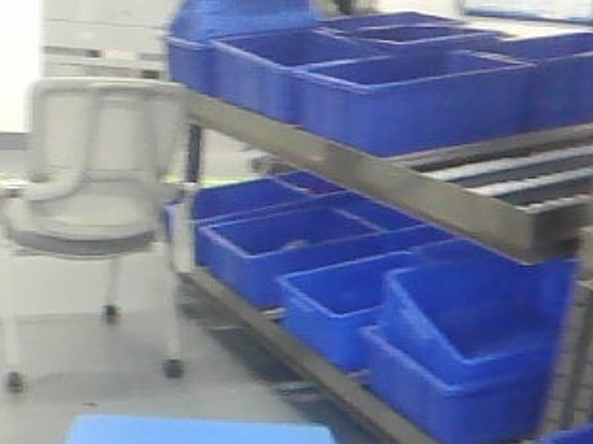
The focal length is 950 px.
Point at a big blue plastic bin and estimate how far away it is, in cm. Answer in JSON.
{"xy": [405, 102], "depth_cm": 203.6}
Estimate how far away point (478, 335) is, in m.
2.143
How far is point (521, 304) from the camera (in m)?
2.186
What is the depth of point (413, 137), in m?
2.072
